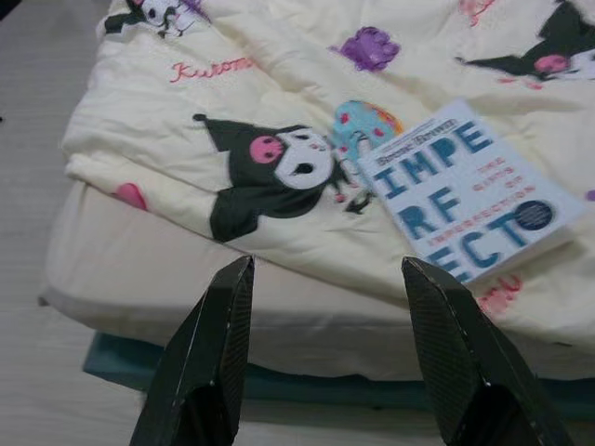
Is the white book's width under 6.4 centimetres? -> no
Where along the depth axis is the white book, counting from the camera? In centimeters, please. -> 39.3 centimetres
